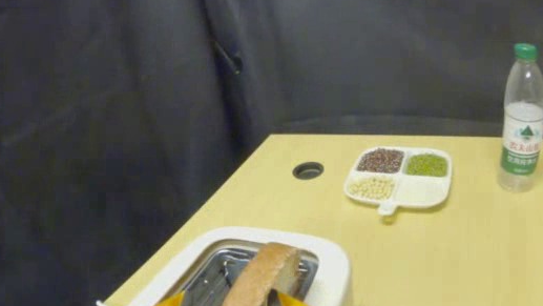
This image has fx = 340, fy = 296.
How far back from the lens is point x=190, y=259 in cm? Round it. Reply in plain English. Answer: The depth of point x=190, y=259 is 24 centimeters.
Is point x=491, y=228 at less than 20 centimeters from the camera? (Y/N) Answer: N
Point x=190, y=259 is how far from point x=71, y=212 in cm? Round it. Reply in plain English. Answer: The actual distance between point x=71, y=212 and point x=190, y=259 is close to 53 centimeters.
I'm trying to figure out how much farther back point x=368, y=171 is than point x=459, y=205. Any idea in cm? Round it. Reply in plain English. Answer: Behind point x=459, y=205, at a greater camera distance, sits point x=368, y=171, by 11 centimeters.
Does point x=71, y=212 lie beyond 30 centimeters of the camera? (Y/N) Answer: Y
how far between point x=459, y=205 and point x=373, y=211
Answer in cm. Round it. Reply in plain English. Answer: As the crow flies, point x=459, y=205 to point x=373, y=211 is 13 centimeters.
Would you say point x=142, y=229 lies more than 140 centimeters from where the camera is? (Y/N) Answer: N
